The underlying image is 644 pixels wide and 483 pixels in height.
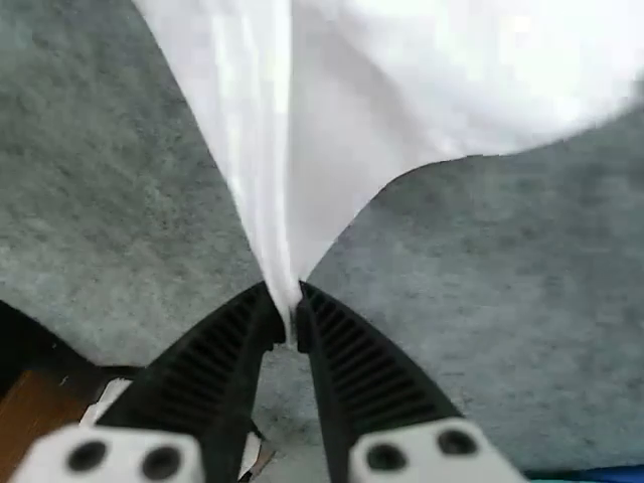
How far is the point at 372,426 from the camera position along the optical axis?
0.277 feet

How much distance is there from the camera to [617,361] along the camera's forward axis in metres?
0.20

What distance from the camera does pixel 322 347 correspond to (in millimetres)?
107

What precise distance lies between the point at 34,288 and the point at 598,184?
0.24 meters

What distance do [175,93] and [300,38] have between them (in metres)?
0.04

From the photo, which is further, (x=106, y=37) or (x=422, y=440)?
(x=106, y=37)

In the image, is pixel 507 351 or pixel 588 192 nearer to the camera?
pixel 588 192

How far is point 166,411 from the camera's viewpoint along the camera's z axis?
0.285ft

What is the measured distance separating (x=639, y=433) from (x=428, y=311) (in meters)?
0.14

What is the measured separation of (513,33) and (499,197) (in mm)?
54

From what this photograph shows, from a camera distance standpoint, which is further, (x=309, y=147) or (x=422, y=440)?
(x=309, y=147)

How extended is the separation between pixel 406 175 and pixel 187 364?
9.0 centimetres

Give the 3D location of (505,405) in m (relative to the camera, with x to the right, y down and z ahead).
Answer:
(0.094, 0.084, 0.228)

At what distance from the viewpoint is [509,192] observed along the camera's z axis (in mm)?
151

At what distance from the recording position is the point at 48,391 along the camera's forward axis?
0.892 feet

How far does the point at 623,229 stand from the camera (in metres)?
0.15

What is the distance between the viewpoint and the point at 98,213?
0.605 ft

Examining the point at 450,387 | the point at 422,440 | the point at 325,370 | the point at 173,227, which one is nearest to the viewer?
the point at 422,440

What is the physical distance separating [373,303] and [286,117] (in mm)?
92

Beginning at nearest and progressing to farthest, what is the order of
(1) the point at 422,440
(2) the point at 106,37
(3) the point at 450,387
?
1. (1) the point at 422,440
2. (2) the point at 106,37
3. (3) the point at 450,387

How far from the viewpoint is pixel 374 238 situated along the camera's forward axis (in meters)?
0.17

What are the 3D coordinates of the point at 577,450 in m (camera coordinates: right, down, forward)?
(0.140, 0.115, 0.246)

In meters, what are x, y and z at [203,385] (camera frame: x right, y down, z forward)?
(-0.023, 0.031, 0.094)
